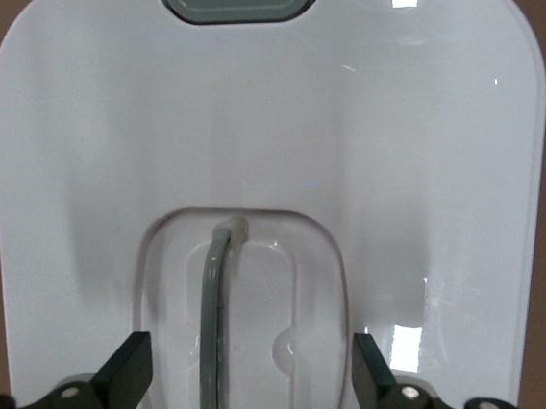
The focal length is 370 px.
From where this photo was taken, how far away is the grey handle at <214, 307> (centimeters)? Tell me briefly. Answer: About 15.6 cm from the camera.
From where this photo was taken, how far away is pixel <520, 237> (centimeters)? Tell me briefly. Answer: About 13.8 cm from the camera.
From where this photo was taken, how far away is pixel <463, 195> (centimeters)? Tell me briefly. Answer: About 13.9 cm from the camera.
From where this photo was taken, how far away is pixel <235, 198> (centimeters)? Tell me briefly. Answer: About 15.2 cm from the camera.
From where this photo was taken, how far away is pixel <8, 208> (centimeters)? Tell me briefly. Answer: About 16.8 cm from the camera.
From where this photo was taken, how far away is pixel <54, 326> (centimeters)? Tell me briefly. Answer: About 17.0 cm from the camera.
